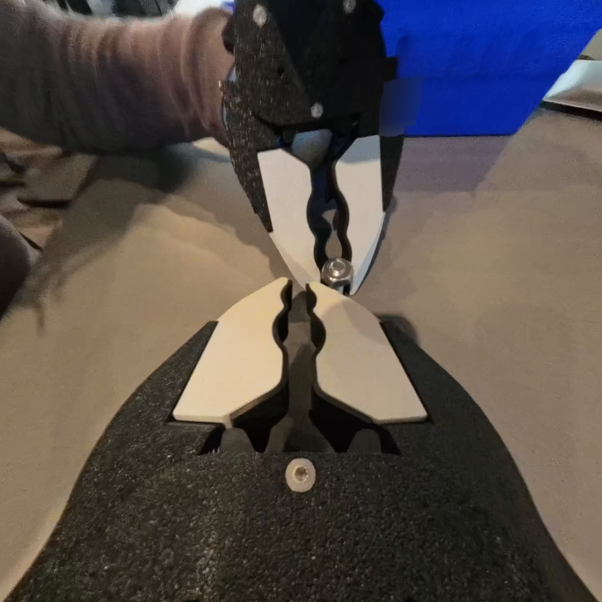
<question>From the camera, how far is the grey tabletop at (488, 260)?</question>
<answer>Maybe 18.6cm.</answer>
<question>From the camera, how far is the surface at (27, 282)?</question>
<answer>Maybe 20.0cm.</answer>
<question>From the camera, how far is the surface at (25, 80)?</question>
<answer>Maybe 20.6cm.</answer>
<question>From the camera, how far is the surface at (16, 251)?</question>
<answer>Maybe 23.6cm.</answer>
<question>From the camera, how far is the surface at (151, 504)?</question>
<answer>Maybe 4.5cm.</answer>
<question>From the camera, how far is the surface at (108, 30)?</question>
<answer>Maybe 19.6cm.</answer>
